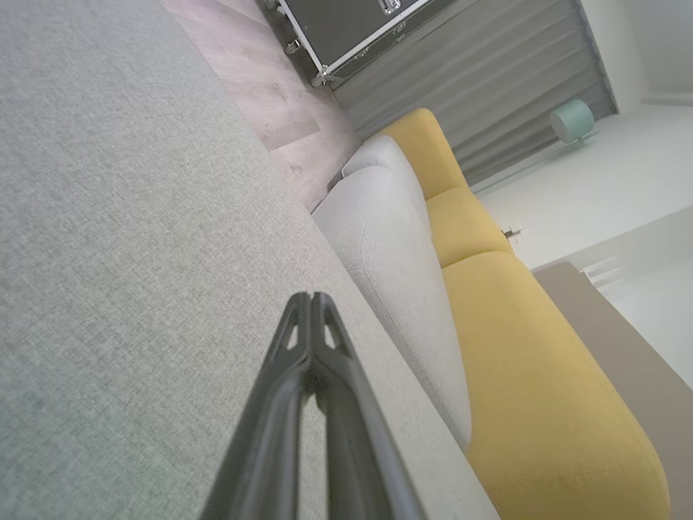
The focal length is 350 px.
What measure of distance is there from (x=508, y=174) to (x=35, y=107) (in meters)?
3.702

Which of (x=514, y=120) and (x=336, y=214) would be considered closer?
(x=336, y=214)

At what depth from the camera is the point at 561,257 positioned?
1894mm

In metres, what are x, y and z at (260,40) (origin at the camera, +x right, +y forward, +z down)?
(-0.477, 1.952, -1.227)

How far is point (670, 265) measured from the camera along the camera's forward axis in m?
1.829

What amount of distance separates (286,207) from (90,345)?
0.251 m

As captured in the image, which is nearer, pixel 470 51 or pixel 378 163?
pixel 378 163

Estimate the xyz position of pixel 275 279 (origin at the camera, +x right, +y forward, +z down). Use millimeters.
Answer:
(-53, 259, 14)

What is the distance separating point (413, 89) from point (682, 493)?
3274mm

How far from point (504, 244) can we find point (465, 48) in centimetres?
225.3

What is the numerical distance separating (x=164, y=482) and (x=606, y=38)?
4.065m

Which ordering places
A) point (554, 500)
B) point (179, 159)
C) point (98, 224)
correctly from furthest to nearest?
point (554, 500), point (179, 159), point (98, 224)

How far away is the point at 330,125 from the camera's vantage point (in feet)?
8.517

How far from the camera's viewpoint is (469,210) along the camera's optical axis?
2199 mm

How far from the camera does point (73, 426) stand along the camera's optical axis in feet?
0.355

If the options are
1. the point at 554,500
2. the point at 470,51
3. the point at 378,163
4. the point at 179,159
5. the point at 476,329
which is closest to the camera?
the point at 179,159

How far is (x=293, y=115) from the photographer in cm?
187.1

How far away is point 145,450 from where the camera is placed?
0.126 meters

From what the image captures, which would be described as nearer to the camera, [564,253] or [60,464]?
[60,464]

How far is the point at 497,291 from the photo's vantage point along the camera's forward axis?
1.395 m

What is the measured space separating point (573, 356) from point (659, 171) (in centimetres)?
176.3

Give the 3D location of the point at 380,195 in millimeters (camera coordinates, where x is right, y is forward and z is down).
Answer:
(102, 1112, -198)

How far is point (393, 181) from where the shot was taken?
1405mm
